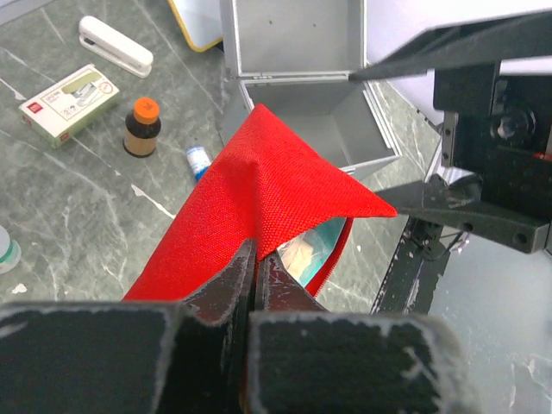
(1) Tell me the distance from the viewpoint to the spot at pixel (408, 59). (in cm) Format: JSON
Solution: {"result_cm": 21.9}
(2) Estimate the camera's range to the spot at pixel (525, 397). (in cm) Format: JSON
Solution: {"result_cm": 69.1}
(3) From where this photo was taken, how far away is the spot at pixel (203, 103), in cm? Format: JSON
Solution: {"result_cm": 56.4}
